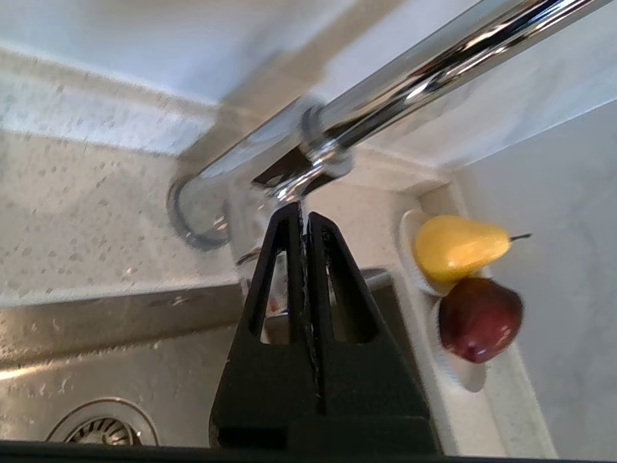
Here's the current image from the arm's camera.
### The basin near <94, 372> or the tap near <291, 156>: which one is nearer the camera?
The tap

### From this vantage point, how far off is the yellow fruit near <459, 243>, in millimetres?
434 mm

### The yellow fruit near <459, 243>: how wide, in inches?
3 in

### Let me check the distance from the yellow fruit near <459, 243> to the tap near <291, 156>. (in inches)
12 in

